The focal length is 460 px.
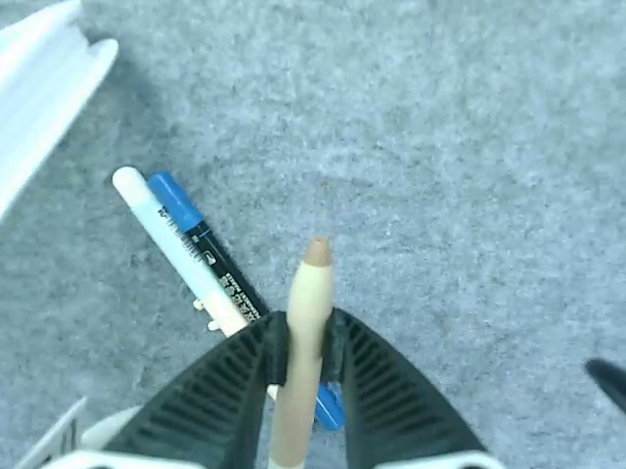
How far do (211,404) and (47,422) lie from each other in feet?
0.654

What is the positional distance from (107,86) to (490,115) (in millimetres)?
146

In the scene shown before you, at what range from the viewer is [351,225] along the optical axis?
191mm

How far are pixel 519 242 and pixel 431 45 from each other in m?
0.085

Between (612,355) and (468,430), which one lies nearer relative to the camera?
(468,430)

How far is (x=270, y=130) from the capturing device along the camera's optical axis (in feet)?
0.594

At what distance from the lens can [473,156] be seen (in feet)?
0.580

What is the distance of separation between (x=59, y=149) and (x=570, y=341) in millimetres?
230

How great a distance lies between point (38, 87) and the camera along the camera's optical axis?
5.82 inches

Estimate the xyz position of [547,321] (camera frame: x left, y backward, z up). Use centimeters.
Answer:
(-10.1, -19.7, -3.8)

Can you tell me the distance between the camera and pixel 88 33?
17.5 centimetres

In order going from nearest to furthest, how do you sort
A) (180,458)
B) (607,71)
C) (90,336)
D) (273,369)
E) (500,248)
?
(180,458)
(273,369)
(607,71)
(500,248)
(90,336)

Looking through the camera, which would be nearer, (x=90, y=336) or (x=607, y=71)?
(x=607, y=71)

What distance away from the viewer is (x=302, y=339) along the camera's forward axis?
0.124 meters

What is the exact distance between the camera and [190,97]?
0.590ft

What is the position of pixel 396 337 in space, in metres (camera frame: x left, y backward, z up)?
(-0.038, -0.206, -0.046)

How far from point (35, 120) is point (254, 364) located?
107mm

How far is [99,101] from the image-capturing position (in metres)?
0.184

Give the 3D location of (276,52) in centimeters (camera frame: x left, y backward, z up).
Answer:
(1.3, -17.1, 6.7)

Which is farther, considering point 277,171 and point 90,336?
point 90,336

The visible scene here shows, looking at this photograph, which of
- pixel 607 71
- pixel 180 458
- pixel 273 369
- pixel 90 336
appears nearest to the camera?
pixel 180 458

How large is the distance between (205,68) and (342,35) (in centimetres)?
5.3

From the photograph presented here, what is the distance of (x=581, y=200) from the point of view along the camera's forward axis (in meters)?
0.178
